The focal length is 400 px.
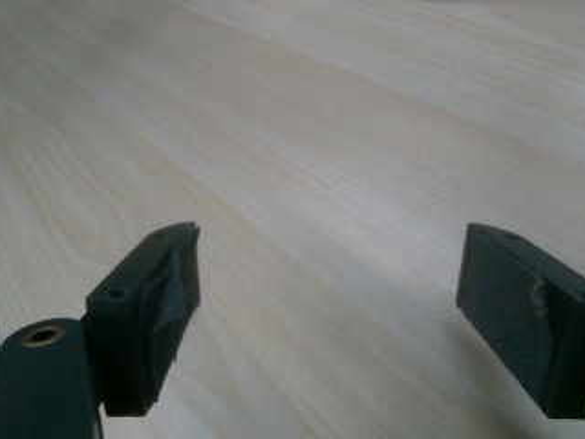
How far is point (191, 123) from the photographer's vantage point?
0.655ft

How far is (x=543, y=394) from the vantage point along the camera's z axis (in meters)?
0.071

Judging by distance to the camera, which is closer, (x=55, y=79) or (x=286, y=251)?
(x=286, y=251)

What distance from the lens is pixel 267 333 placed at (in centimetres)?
14.0

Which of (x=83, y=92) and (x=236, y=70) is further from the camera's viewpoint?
(x=83, y=92)

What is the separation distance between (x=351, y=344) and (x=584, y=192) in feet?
0.291

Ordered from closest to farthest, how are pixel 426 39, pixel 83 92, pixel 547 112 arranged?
pixel 547 112 < pixel 426 39 < pixel 83 92

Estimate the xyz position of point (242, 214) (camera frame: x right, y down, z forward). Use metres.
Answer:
(-0.021, -0.002, 0.166)

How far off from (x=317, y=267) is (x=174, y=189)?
0.081 metres

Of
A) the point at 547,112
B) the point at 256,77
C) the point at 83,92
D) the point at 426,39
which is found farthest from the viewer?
the point at 83,92

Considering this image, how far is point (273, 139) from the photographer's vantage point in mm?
177

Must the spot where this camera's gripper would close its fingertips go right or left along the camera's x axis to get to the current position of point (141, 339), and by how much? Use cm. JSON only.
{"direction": "left", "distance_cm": 3.4}

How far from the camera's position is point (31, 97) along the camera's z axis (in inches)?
10.27

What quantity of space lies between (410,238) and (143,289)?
0.096 meters

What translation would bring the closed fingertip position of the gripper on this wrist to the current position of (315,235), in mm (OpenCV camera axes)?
(0, -1, 38)

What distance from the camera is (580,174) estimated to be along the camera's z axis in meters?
0.129

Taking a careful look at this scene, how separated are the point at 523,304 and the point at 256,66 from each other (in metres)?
0.170

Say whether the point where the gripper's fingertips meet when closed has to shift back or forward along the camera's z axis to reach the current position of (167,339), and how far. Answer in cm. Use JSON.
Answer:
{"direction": "back", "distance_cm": 3.3}

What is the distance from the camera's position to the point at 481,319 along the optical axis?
0.089 m

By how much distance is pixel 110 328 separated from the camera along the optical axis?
0.065 m

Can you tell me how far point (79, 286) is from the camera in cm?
17.7

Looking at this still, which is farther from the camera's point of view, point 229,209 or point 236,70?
point 236,70

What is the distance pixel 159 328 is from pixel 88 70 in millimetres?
236

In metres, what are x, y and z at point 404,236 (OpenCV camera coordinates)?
(0.039, 0.006, 0.139)

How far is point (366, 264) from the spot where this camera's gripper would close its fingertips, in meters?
0.033

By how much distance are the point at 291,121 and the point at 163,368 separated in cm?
12.8

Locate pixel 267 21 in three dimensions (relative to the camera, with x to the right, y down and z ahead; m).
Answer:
(-0.013, -0.108, 0.215)
